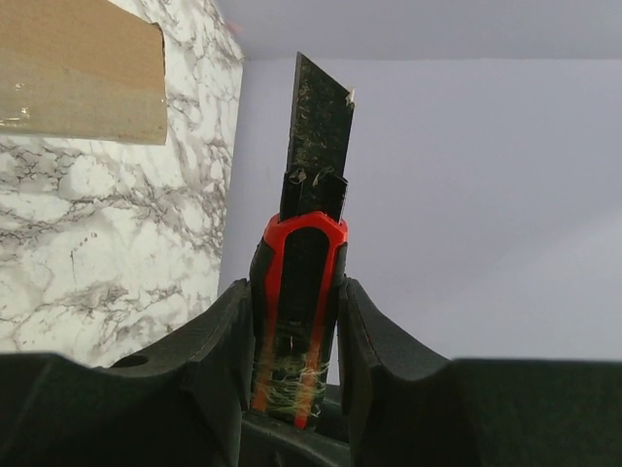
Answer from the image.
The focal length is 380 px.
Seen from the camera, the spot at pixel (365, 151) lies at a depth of 80 cm.
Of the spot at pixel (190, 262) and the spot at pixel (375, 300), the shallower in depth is the spot at pixel (190, 262).
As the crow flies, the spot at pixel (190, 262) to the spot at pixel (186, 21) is 38 cm.
